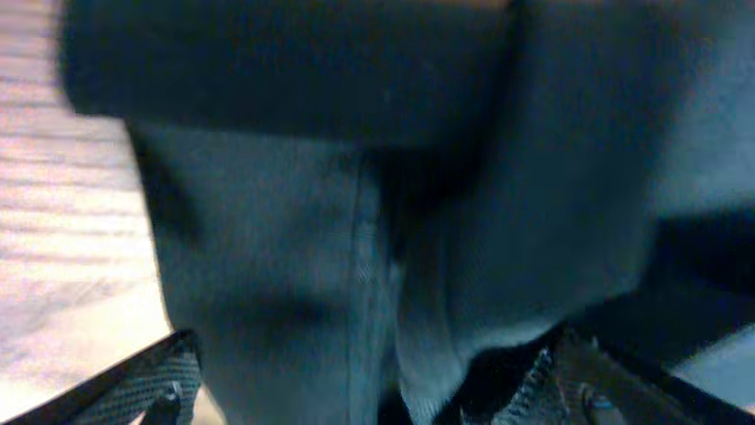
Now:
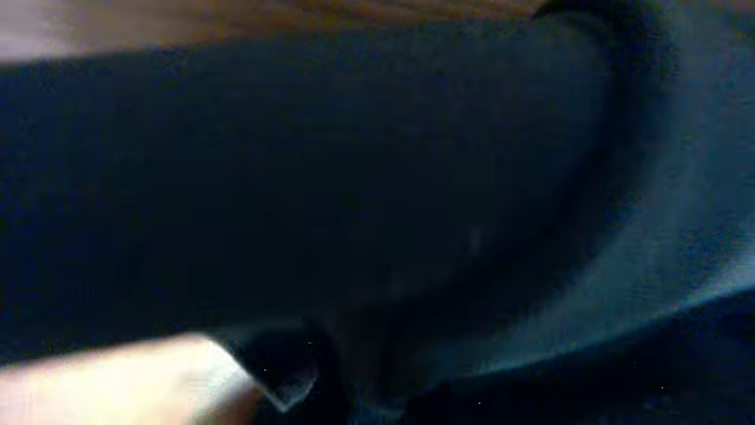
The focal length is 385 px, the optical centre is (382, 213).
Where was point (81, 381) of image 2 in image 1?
[145, 338]
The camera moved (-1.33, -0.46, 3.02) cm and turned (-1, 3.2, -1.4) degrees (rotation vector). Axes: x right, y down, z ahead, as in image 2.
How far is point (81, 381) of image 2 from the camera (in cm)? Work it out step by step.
Same point in image 1: (145, 338)
Lens distortion: small
With the camera's turn undone = (145, 338) rotated by (1, -3.2, 1.4) degrees = (113, 329)
Disparity in y = 329 − 381 = -52 px
Pixels from centre = 329 − 213 = 116 px
Depth = (focal length × move down − pixels from centre × move ahead) / disparity = (385 × (-0.46) − 116 × 3.02) / (-52) = (-177.1 − 350.32) / (-52) = -527.42 / (-52) = 10.1 cm
